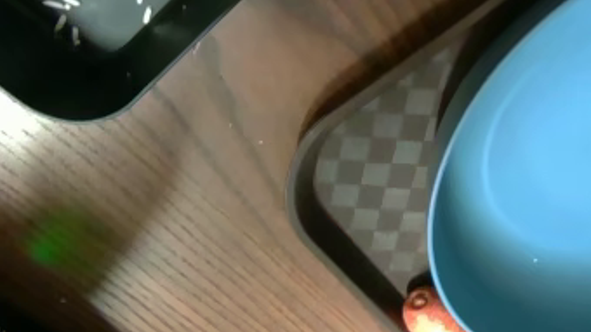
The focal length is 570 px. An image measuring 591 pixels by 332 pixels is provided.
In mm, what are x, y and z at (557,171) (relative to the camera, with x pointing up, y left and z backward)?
(-3, -126, -264)

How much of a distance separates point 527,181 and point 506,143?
0.087 ft

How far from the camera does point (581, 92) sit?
243mm

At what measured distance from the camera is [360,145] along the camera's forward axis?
0.249 m

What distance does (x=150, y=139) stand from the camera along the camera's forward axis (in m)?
0.237

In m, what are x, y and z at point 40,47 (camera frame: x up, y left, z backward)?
(0.041, 0.089, -0.203)

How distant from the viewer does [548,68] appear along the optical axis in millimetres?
234

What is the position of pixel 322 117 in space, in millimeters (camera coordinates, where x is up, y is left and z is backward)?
(21, -12, -241)

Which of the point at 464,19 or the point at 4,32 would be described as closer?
the point at 4,32

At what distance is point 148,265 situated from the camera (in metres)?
0.268

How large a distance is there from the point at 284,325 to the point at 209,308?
0.042m

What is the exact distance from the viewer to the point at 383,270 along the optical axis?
287mm

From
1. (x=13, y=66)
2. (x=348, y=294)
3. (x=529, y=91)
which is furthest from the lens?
(x=348, y=294)

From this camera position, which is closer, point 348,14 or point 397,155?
point 348,14

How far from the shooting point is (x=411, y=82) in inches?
9.34

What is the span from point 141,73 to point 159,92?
24mm

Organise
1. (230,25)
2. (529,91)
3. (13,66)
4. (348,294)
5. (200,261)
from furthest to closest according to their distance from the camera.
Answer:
(348,294) → (200,261) → (529,91) → (230,25) → (13,66)

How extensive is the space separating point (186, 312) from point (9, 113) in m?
0.125

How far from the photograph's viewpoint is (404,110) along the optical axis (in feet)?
0.799

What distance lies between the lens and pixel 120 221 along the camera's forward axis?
0.254m

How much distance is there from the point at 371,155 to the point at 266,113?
0.168 ft

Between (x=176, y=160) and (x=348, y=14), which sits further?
(x=176, y=160)

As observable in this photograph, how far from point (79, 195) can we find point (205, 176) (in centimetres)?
5.4
